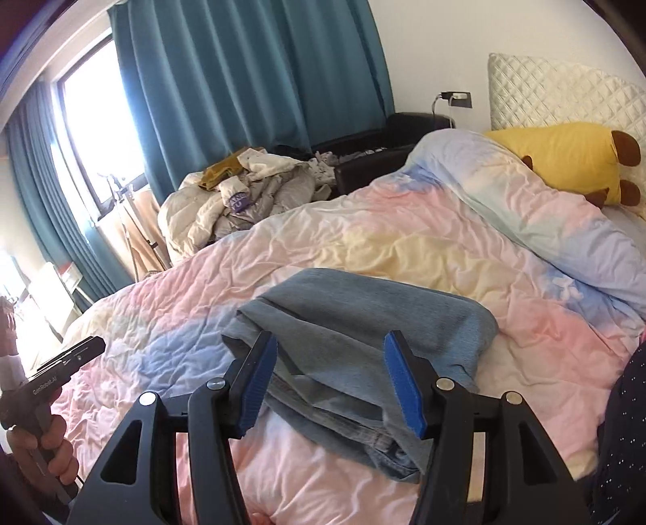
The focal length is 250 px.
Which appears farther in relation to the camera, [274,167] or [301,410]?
[274,167]

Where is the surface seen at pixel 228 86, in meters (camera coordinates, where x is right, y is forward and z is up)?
(-0.596, 1.073, 1.102)

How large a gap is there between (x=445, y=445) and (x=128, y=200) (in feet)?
5.22

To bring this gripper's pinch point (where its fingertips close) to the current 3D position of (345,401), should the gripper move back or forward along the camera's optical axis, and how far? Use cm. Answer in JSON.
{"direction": "forward", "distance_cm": 11.9}

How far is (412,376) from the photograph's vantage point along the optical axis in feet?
0.28

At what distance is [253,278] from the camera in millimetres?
538

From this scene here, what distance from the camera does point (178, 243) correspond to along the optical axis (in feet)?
3.38

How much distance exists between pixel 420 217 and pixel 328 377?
42.8 centimetres

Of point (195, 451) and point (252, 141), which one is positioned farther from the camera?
point (252, 141)

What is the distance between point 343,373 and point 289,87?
1529 mm

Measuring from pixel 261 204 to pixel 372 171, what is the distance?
1.661ft

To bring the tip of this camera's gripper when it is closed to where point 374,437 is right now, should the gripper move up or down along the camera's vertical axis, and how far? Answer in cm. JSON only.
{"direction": "down", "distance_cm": 14.1}

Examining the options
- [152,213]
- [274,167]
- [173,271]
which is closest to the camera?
[173,271]

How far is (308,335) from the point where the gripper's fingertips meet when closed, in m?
0.18

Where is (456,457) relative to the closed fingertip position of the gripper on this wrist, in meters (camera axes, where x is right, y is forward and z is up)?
(0.034, -0.082, -0.015)

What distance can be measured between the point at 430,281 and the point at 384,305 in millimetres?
125

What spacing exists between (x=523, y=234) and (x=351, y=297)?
378 millimetres

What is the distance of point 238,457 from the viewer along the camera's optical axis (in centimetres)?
24.5

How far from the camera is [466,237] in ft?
1.54

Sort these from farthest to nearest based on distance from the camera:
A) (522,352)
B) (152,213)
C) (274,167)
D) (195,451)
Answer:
(152,213)
(274,167)
(522,352)
(195,451)

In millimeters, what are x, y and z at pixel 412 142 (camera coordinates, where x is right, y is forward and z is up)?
(494, 1256, 762)

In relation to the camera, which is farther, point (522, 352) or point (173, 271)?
point (173, 271)

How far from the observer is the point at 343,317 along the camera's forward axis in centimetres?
33.1

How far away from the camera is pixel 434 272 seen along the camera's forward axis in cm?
41.0

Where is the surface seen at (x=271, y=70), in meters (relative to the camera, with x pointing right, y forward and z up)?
(-0.343, 1.100, 1.213)

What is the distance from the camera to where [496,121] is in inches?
26.02

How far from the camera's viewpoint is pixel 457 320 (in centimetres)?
28.4
